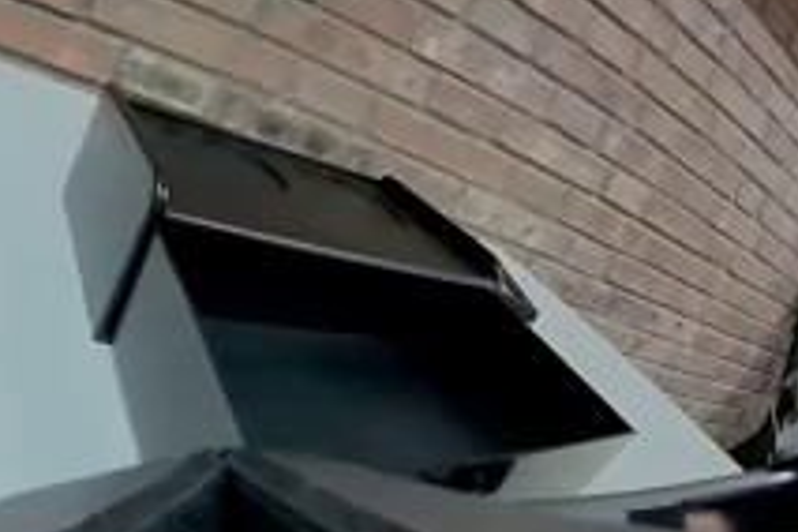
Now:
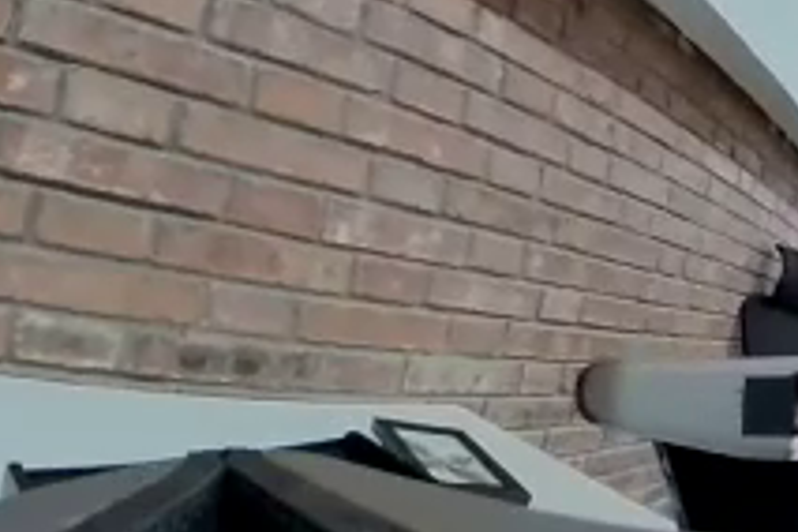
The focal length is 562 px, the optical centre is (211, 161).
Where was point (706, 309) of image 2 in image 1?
[772, 264]
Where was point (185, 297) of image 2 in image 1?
[276, 68]
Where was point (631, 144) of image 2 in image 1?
[739, 62]
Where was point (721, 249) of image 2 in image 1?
out of view
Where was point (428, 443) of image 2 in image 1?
hidden
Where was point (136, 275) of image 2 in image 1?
[237, 37]
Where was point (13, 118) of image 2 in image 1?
out of view
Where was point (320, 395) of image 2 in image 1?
hidden
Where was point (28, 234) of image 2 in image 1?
out of view
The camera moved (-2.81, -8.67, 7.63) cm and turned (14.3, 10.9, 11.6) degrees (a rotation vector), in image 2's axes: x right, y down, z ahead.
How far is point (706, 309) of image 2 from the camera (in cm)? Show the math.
In image 1: (772, 264)
Lens distortion: too large to triangulate
Estimated depth ≈ 100.0 cm
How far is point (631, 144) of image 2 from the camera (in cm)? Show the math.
In image 1: (739, 62)
Lens distortion: too large to triangulate
Estimated depth ≈ 83.6 cm
